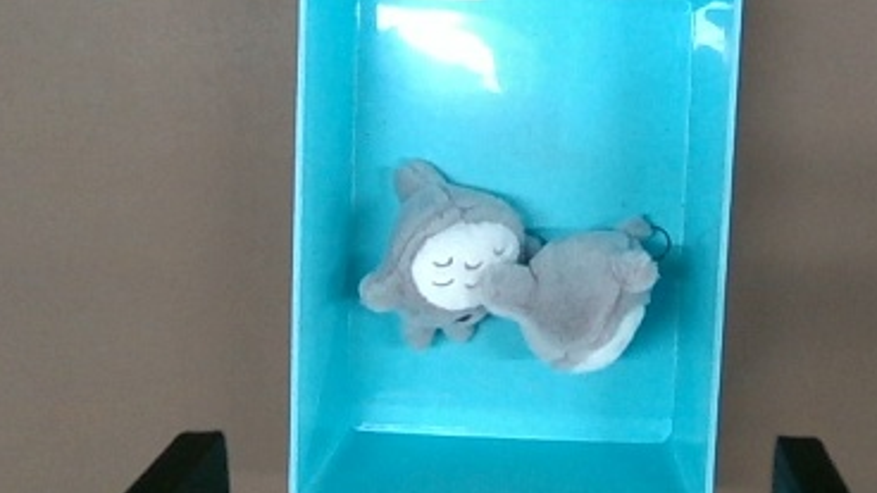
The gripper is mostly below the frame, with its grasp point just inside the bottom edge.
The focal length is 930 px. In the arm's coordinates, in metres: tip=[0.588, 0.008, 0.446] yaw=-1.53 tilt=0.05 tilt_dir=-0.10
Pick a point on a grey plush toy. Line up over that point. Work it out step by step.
Grey plush toy: pixel (580, 296)
Spot straight below the gripper: (539, 211)
Error right in the picture ≈ 0.023 m
Error up in the picture ≈ -0.040 m
Picture right, in the arm's axes = (cos(yaw), sin(yaw)) = (cos(-1.53), sin(-1.53)) = (0.041, -0.999)
Picture up, in the arm's axes = (-sin(yaw), cos(yaw)) = (0.999, 0.041)
Move = error right × picture right + error up × picture up = 0.023 × (0.041, -0.999) + (-0.040) × (0.999, 0.041) = (-0.039, -0.025) m
Target = tip + move = (0.588, 0.008) + (-0.039, -0.025) = (0.549, -0.017) m
Length of the move = √((-0.039)² + (-0.025)²) = 0.046 m
Lined up before moving (within 0.02 m)? 0.046 ≥ 0.02, so no
